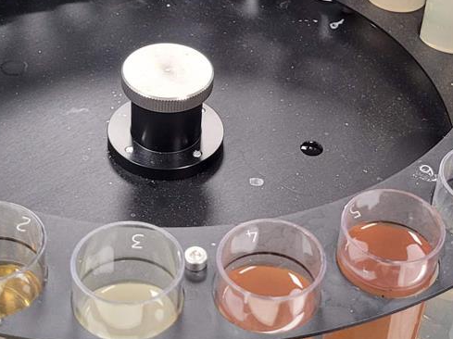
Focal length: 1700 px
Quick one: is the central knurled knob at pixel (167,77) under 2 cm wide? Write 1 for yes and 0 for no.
0
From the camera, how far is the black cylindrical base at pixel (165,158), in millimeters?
675 mm
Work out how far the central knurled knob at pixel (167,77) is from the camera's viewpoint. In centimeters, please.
65.5 cm
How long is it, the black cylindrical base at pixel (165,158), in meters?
0.044 m
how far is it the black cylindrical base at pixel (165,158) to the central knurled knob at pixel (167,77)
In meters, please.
0.038 m
